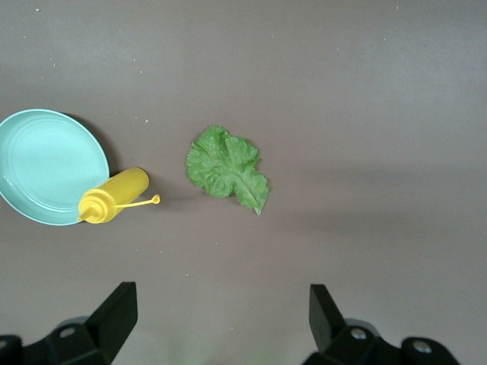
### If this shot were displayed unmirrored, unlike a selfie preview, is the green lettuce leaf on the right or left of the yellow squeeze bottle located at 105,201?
right

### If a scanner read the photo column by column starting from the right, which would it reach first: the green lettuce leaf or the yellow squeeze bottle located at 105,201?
the green lettuce leaf

